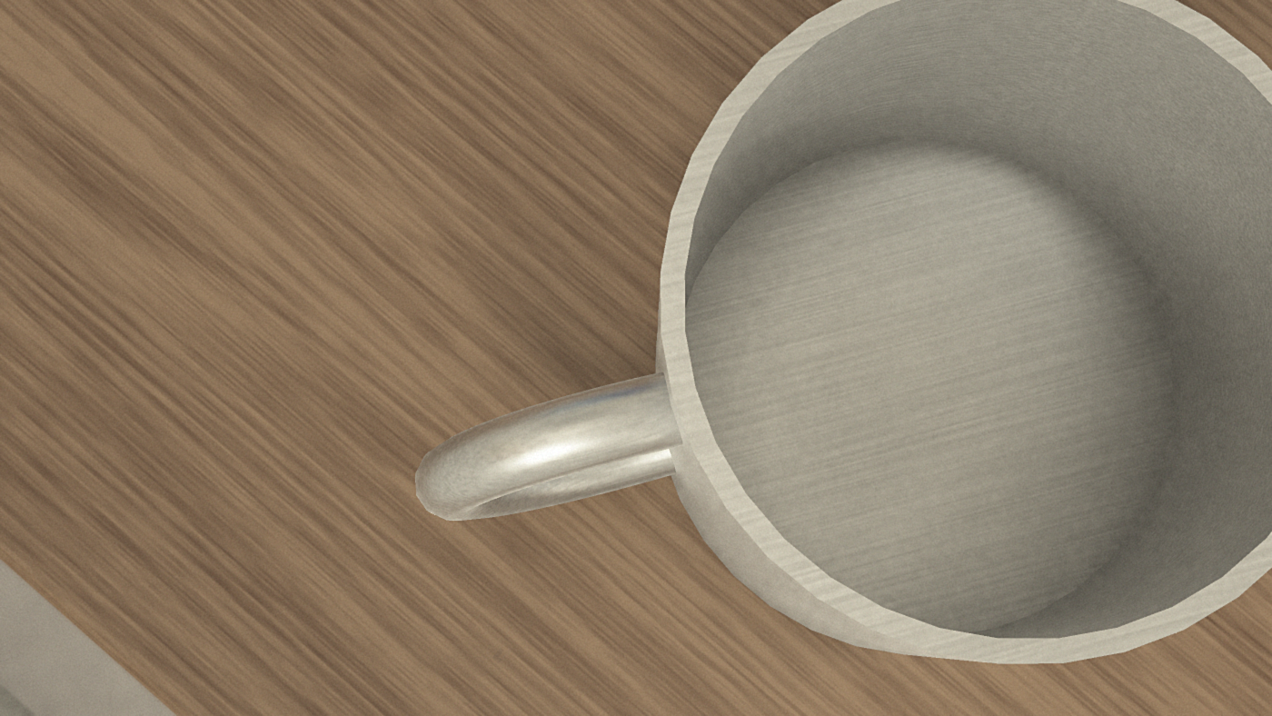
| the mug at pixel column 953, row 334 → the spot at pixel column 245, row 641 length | 12.7 centimeters |
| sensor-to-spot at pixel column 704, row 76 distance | 31.4 centimeters |
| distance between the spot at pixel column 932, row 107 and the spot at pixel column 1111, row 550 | 7.8 centimeters |
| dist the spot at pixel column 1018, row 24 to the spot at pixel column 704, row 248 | 6.3 centimeters |
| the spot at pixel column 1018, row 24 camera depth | 24.8 centimeters |
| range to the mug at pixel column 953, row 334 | 30.4 centimeters |
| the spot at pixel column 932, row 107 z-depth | 28.9 centimeters |
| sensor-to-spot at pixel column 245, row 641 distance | 30.1 centimeters |
